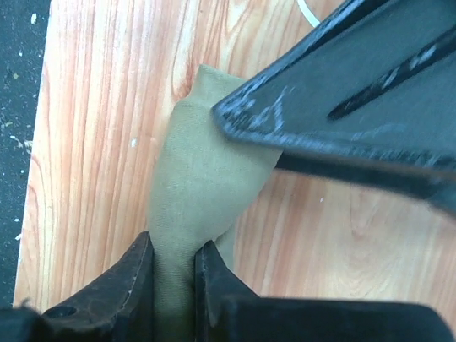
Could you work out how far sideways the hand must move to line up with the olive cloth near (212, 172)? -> Probably 1.3 cm to the right.
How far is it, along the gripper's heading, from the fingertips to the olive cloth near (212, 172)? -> Around 0.7 cm to go.
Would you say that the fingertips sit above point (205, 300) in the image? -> Yes.
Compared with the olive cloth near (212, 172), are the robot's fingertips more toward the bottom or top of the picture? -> The robot's fingertips are closer to the bottom edge than the olive cloth near (212, 172).
